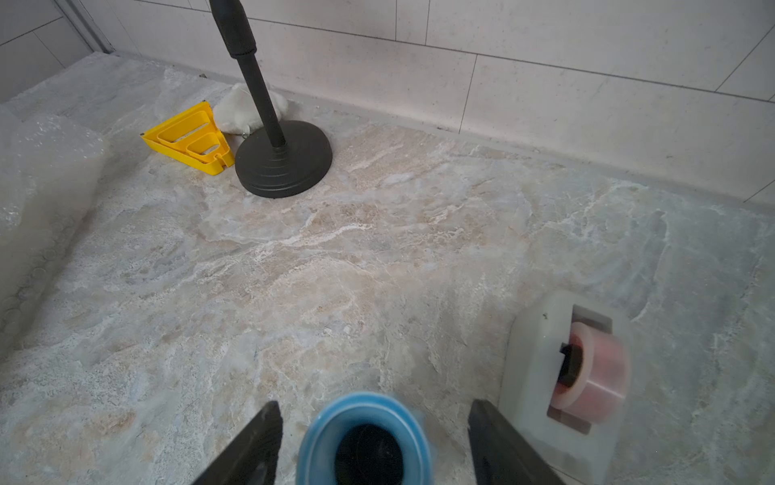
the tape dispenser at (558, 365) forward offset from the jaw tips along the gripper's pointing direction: 5.8 centimetres.
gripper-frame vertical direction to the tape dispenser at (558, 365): Down.
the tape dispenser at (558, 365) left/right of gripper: Right.
